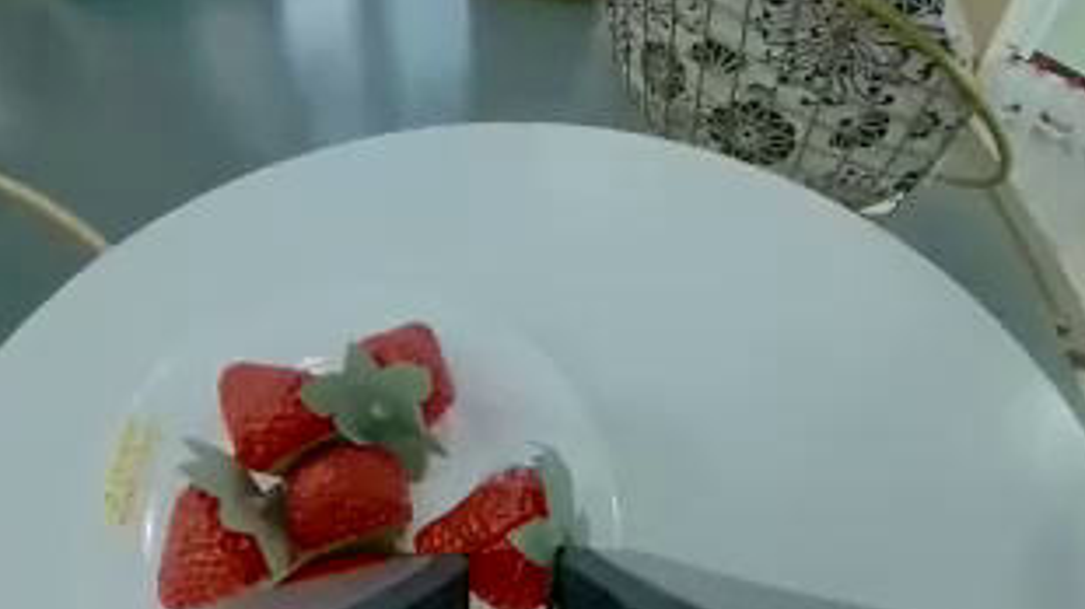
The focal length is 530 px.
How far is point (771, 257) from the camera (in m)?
0.223
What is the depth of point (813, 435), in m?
0.167
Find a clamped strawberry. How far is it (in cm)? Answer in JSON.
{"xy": [509, 526], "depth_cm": 9.9}
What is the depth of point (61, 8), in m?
2.103
